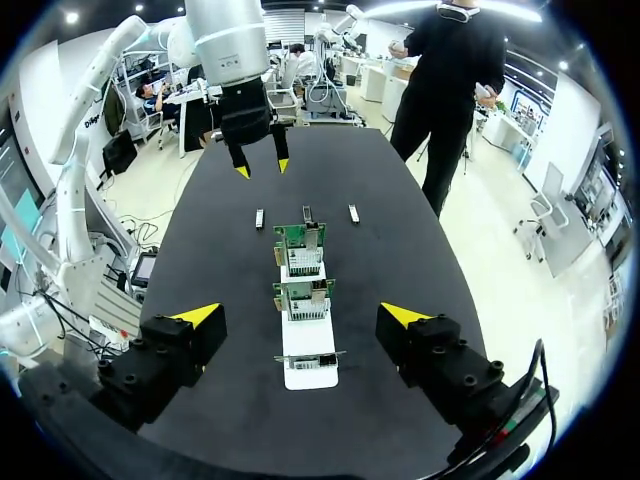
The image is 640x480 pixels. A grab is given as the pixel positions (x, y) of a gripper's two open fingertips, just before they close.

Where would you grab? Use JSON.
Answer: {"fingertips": [[308, 349], [311, 375]]}

